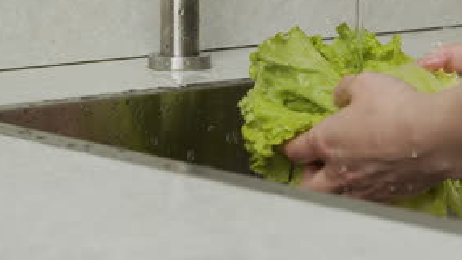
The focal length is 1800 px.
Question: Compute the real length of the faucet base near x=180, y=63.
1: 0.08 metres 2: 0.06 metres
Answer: 2

